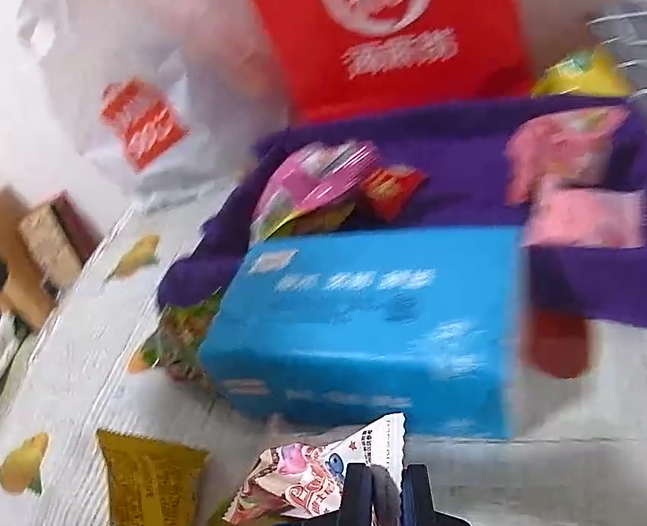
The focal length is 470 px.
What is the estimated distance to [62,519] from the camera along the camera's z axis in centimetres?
25.3

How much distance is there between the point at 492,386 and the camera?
0.170 m

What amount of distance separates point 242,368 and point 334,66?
30.9 cm

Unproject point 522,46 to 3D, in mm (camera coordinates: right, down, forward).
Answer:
(163, -198, 356)

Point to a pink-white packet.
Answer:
(319, 476)

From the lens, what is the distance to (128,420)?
0.981 feet

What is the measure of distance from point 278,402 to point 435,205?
18.9cm

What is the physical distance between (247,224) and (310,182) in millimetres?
106

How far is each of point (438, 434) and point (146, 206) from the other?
0.469m

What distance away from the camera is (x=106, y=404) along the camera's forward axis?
1.056ft

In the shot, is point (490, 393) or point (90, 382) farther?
point (90, 382)

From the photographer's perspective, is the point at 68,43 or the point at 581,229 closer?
the point at 581,229

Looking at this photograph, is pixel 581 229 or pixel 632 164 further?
pixel 632 164

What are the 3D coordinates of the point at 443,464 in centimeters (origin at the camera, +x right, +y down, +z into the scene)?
(5.4, 9.2, 19.6)

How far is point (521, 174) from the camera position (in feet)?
0.949

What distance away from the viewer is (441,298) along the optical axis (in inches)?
7.64

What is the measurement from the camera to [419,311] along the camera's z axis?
0.193m

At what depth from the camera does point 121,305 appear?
41.9 cm
